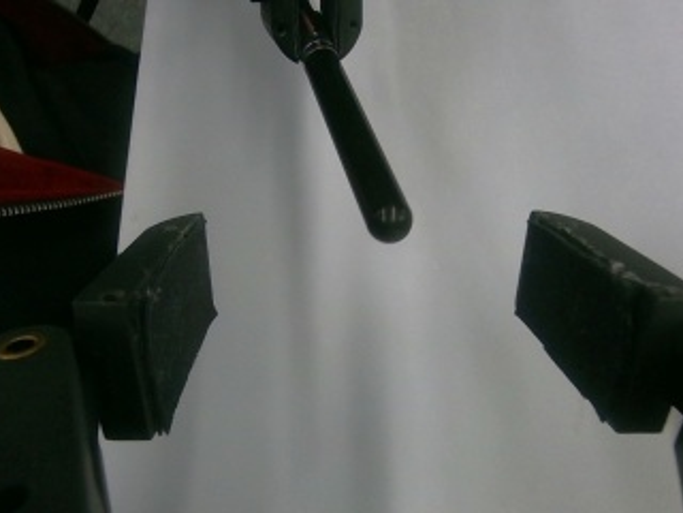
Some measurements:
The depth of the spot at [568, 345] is 8.6 cm.
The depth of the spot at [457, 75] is 24.7 cm.
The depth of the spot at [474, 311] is 20.6 cm.
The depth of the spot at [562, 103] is 24.0 cm.
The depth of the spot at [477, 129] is 23.6 cm.
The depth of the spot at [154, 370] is 7.2 cm.
